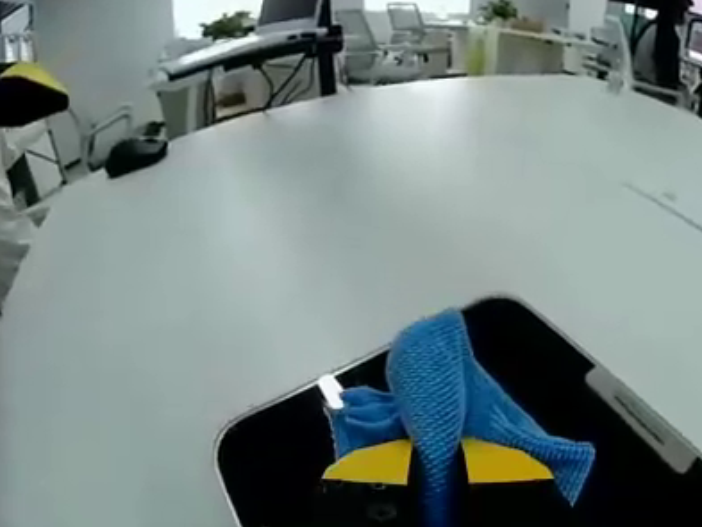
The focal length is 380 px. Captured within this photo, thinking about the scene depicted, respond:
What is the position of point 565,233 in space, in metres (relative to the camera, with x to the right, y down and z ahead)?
(0.145, -0.022, 0.226)

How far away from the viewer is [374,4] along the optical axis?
385.2cm

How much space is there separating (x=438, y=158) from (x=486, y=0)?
18.043 ft

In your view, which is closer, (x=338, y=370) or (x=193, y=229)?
(x=338, y=370)

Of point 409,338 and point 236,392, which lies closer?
point 409,338

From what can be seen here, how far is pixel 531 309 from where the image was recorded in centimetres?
16.9

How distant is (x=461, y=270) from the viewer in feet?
0.682

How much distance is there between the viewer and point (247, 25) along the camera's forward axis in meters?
2.251

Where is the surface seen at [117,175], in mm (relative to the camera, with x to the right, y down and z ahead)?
(-320, -116, 426)

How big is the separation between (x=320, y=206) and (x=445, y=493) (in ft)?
0.751

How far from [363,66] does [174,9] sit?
247.5 cm

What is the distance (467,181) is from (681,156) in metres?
0.343

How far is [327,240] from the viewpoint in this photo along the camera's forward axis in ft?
0.812

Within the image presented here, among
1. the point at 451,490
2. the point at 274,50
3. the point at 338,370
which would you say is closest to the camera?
the point at 451,490

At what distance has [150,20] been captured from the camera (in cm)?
305.2

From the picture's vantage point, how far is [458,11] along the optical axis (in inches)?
162.54

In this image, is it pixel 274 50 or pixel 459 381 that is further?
pixel 274 50

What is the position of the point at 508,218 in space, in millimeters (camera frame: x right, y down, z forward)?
(109, -32, 245)

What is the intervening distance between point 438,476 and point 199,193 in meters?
0.322

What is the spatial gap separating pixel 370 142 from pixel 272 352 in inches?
10.79

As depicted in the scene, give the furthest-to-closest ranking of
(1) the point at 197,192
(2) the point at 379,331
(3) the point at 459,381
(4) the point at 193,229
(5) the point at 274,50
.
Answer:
(5) the point at 274,50, (1) the point at 197,192, (4) the point at 193,229, (2) the point at 379,331, (3) the point at 459,381

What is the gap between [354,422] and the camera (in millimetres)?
126

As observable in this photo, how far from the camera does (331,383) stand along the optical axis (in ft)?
0.506
